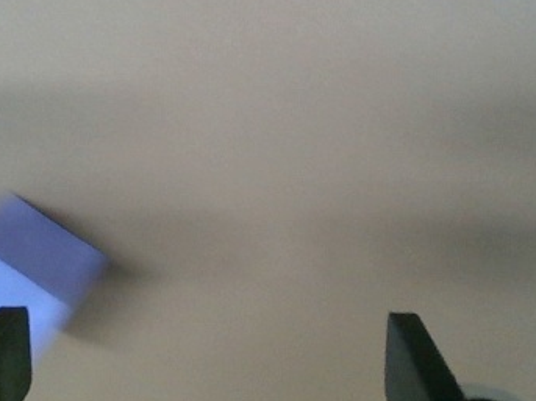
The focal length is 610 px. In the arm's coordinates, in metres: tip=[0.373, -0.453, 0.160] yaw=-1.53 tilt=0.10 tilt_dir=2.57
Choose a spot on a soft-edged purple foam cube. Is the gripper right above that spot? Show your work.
Soft-edged purple foam cube: pixel (11, 256)
Going straight down, the gripper lands at: (245, 178)
Gap right in the picture ≈ -0.110 m
Gap up in the picture ≈ -0.025 m
Picture right, in the arm's axes = (cos(yaw), sin(yaw)) = (cos(-1.53), sin(-1.53)) = (0.041, -0.999)
Picture up, in the arm's axes = (-sin(yaw), cos(yaw)) = (0.999, 0.041)
Move = gap right × picture right + gap up × picture up = -0.110 × (0.041, -0.999) + (-0.025) × (0.999, 0.041) = (-0.029, 0.109) m
Goal = tip + move = (0.373, -0.453) + (-0.029, 0.109) = (0.344, -0.344) m
Length of the move = √((-0.029)² + 0.109²) = 0.113 m
Lined up (within 0.02 m)? 0.113 ≥ 0.02, so no
